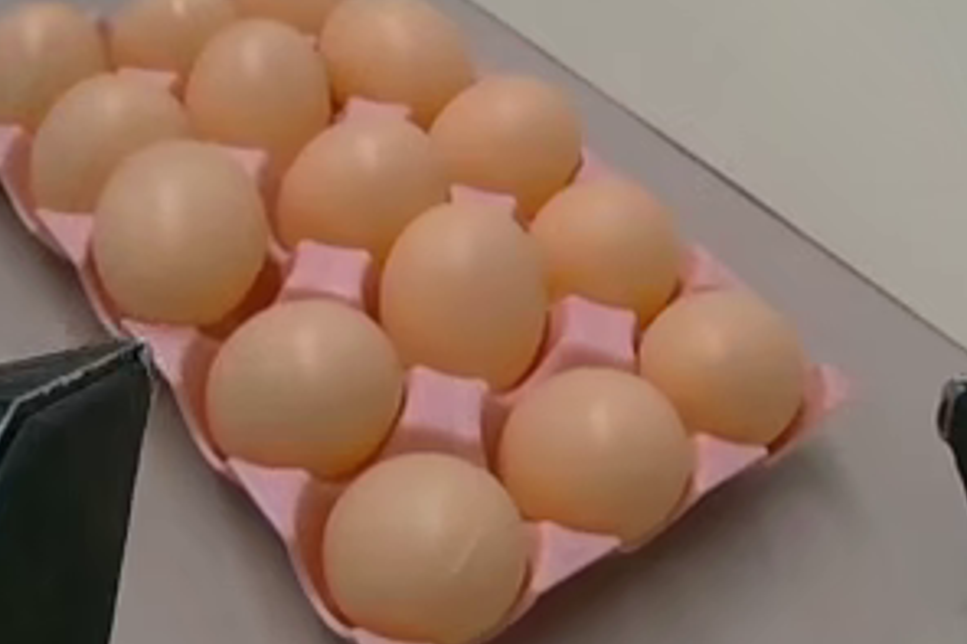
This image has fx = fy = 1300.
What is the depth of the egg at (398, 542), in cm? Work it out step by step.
Real size ≈ 3.9 cm
Edges: (325, 527), (526, 568)
Size in pixels = √((526 − 325)² + (568 − 527)²) = 205 px
Depth = focal length × real size / size in pixels = 1300 × 3.9 / 205 = 24.7 cm
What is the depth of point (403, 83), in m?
0.355
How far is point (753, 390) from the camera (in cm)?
28.1
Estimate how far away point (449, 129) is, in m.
0.341
